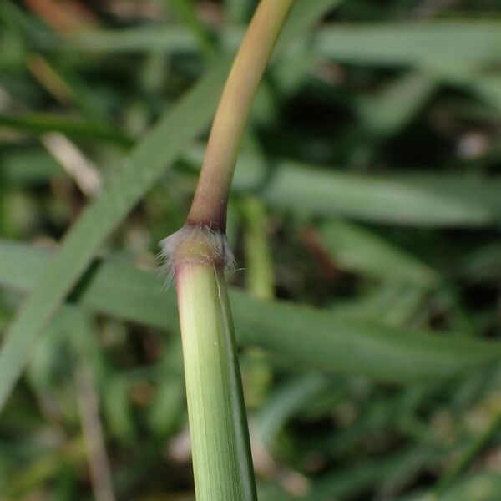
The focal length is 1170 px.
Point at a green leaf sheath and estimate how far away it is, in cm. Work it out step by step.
Pixel: (213, 387)
Edge pixels: (198, 264), (228, 499)
Apparent span = √((228 − 198)² + (499 − 264)²) = 237 px
Actual span ≈ 1.4 cm
Depth = focal length × actual span / apparent span = 1170 × 1.4 / 237 = 6.9 cm
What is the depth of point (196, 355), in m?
0.069
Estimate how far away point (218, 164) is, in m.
0.071
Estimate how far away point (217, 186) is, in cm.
7.1
